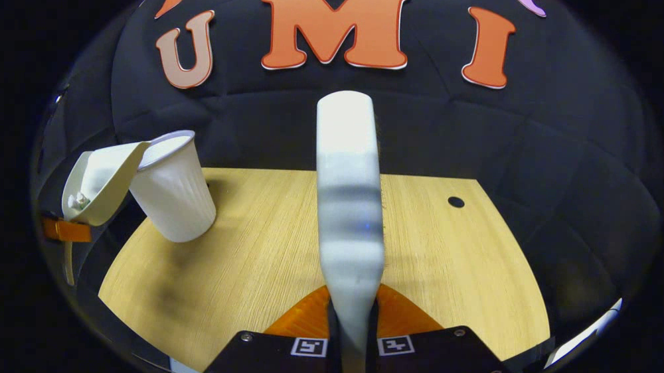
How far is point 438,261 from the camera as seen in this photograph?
1.174 feet

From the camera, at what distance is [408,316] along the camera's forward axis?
0.284 ft

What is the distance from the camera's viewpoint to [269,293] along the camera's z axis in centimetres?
31.5

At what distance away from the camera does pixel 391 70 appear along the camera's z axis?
42.1 cm

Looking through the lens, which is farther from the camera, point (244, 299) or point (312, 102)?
point (312, 102)

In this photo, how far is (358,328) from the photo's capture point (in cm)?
9.0

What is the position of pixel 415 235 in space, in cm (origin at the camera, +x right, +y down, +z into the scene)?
(17.9, 12.2, 42.3)

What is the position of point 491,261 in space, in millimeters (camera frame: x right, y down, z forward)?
(336, 180, 330)

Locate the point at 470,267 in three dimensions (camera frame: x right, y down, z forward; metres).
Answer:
(0.274, 0.185, 0.329)

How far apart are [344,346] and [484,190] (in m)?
0.695

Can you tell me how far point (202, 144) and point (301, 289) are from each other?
2.026 ft

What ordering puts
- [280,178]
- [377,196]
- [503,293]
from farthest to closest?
1. [280,178]
2. [503,293]
3. [377,196]

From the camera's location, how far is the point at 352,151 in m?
0.113

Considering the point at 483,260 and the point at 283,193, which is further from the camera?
the point at 283,193

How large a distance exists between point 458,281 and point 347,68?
57.8 centimetres

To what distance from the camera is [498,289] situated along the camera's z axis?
26.7cm

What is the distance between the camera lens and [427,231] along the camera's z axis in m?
0.430

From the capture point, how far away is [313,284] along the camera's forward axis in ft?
1.096

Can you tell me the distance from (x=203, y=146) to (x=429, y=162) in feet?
2.398

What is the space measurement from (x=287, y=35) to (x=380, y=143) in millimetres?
415

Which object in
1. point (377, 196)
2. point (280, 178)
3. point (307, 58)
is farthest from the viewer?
point (280, 178)

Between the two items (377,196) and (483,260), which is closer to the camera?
(377,196)

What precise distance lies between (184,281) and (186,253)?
0.084m
